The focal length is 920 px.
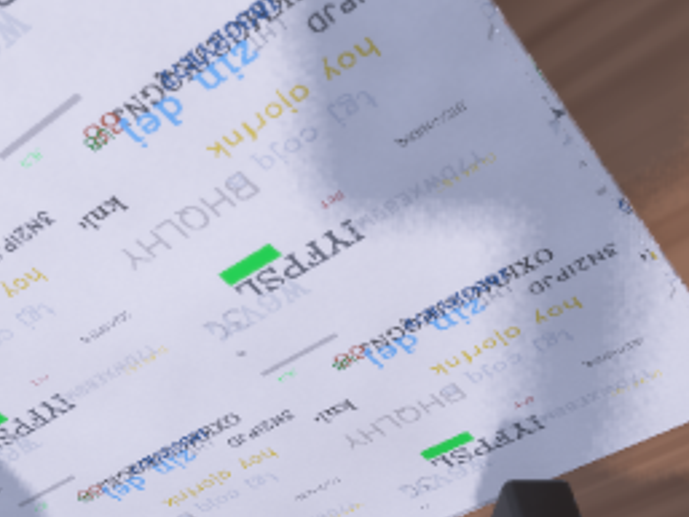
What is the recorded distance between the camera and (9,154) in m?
0.102

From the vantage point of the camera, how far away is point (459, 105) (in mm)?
107

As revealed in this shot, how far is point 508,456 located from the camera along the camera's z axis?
155 millimetres

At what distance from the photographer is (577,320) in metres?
0.134

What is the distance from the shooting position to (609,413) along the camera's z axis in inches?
5.90
